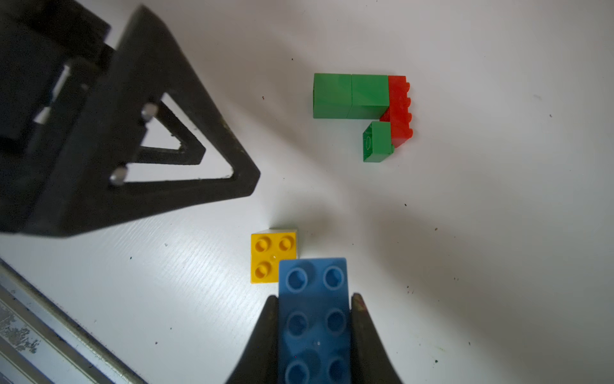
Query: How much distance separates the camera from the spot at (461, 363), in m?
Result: Approximately 0.226 m.
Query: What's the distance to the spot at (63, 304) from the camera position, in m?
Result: Close to 0.207 m.
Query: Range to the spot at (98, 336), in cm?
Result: It's about 20.6 cm away.
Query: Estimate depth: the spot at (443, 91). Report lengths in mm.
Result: Roughly 267 mm.
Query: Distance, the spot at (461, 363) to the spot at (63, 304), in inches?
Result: approx 15.9 in
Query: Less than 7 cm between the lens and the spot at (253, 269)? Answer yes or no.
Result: No
